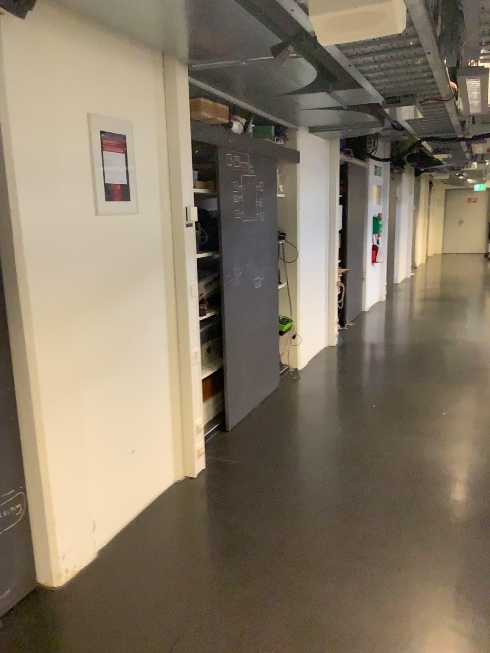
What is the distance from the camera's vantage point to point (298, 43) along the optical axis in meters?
2.09

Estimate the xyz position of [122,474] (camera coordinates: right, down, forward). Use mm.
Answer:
(-596, 724, 2633)

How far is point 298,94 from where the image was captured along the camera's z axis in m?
3.31

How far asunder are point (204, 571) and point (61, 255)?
1.43 metres

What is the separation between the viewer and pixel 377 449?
3.43 metres

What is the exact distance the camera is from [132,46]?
8.17 ft

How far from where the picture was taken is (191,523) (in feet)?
8.72

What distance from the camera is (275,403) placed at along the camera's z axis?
14.3 feet

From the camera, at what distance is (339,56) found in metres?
2.23

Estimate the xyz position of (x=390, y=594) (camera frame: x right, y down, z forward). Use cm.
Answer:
(56, 105, 213)

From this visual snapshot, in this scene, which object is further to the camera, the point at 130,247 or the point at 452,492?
the point at 452,492

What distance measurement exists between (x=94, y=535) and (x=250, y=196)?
2484mm

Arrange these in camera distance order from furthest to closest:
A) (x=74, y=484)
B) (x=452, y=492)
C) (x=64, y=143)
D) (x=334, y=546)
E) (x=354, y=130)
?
(x=354, y=130) → (x=452, y=492) → (x=334, y=546) → (x=74, y=484) → (x=64, y=143)

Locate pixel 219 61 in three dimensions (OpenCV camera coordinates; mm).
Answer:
(-126, -1255, 2598)

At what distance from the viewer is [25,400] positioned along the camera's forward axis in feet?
6.81

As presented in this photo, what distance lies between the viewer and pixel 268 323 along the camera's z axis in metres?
4.28

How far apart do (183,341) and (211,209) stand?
981 millimetres

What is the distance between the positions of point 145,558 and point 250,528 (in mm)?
512

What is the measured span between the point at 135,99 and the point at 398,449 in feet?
8.23

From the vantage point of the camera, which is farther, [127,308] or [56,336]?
[127,308]

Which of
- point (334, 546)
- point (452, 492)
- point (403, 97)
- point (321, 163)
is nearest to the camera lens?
point (334, 546)

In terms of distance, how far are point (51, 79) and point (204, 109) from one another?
6.27 ft

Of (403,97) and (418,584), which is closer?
(418,584)
